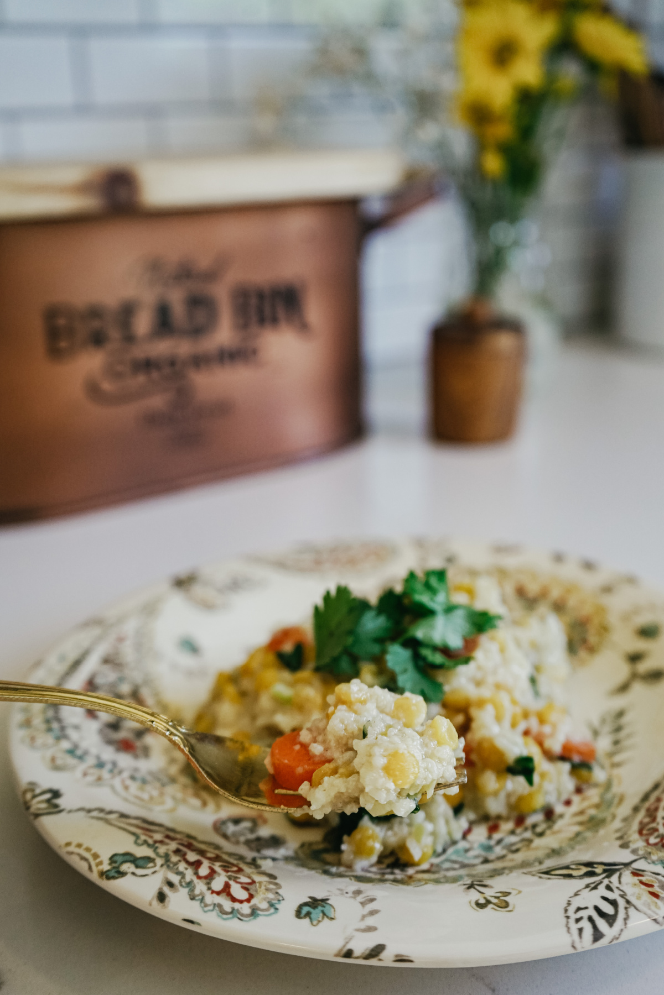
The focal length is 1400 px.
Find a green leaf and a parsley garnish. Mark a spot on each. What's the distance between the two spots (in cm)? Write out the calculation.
Green leaf: pixel (335, 625), depth ~ 54.8 cm
Parsley garnish: pixel (398, 632), depth ~ 55.1 cm
Gap across the image ~ 2.5 cm
Depth gap = 55.1 - 54.8 = 0.3 cm
Total distance = sqrt(gap across the image**2 + depth gap**2) = sqrt(2.5**2 + 0.3**2) = 2.5 cm
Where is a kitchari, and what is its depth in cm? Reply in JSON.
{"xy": [411, 713], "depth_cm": 49.7}
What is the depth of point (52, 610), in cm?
68.2
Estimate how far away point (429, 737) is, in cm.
49.2
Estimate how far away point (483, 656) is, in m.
0.55
